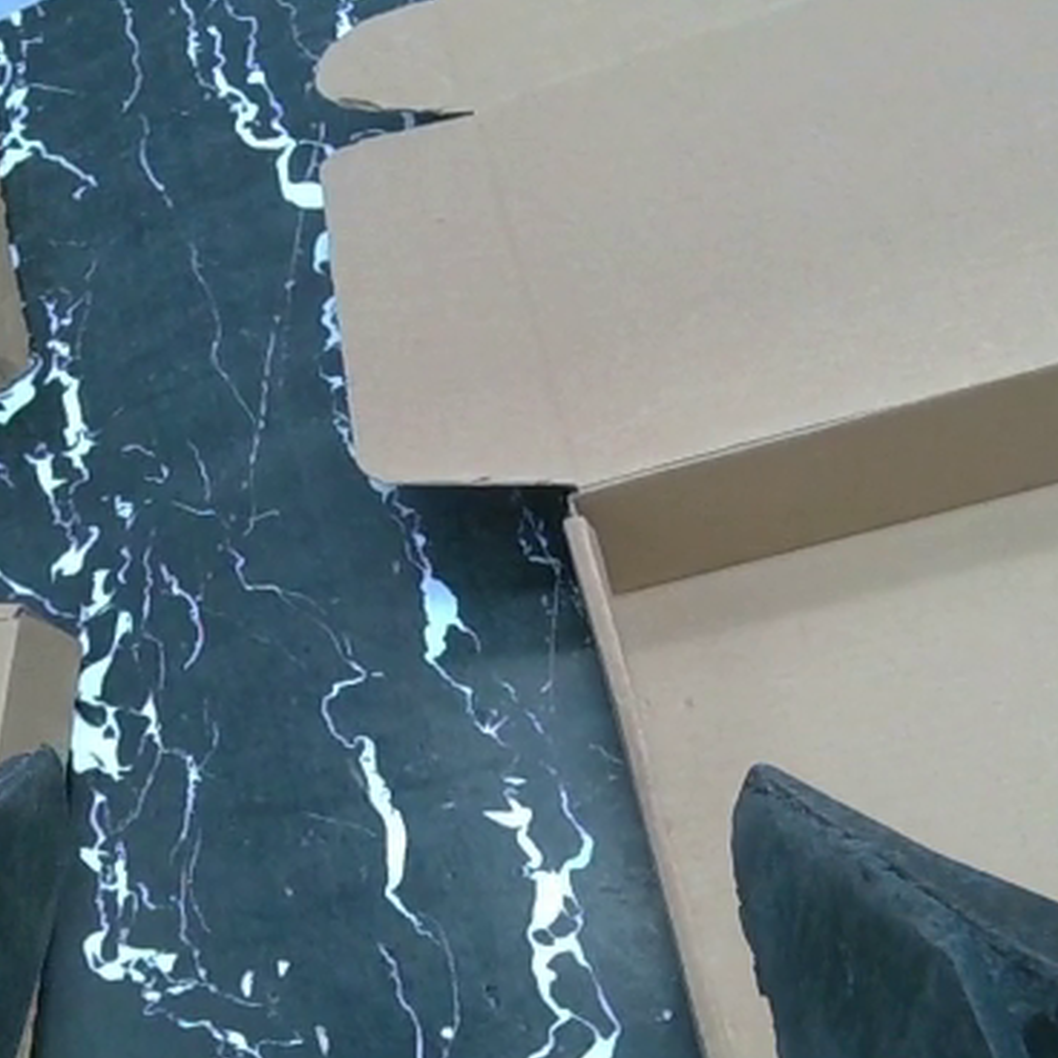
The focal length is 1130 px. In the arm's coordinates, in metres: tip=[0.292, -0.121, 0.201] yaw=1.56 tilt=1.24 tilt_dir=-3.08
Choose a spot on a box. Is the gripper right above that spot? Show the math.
Box: pixel (1004, 642)
Going straight down, the gripper lands at: (542, 945)
Gap right in the picture ≈ 0.135 m
Gap up in the picture ≈ 0.079 m
Picture right, in the arm's axes = (cos(yaw), sin(yaw)) = (cos(1.56), sin(1.56)) = (0.011, 1.000)
Picture up, in the arm's axes = (-sin(yaw), cos(yaw)) = (-1.000, 0.011)
Move = gap right * picture right + gap up * picture up = 0.135 * (0.011, 1.000) + 0.079 * (-1.000, 0.011) = (-0.078, 0.136) m
New position = tip + move = (0.292, -0.121) + (-0.078, 0.136) = (0.214, 0.015) m
Distance to move = sqrt((-0.078)^2 + 0.136^2) = 0.157 m
Lined up (within 0.02 m)? 0.157 >= 0.02, so no
